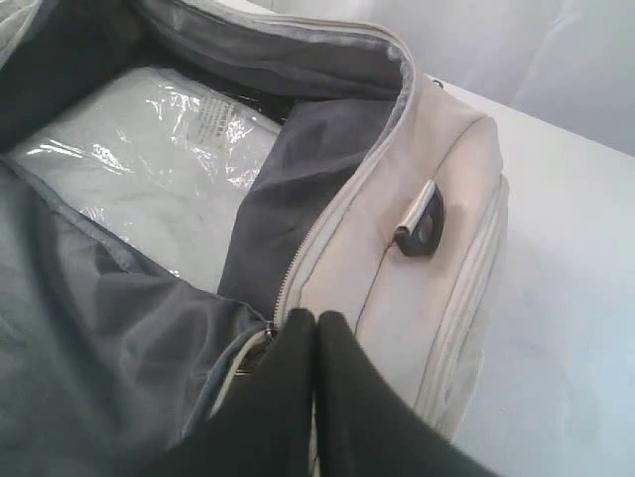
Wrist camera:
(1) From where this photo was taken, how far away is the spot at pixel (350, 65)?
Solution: The distance from the camera to the spot at pixel (350, 65) is 35.1 cm.
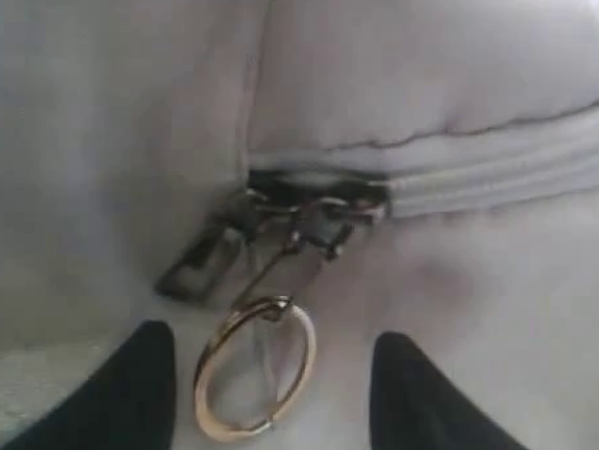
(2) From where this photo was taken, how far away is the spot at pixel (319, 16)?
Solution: The distance from the camera to the spot at pixel (319, 16) is 10.2 cm.
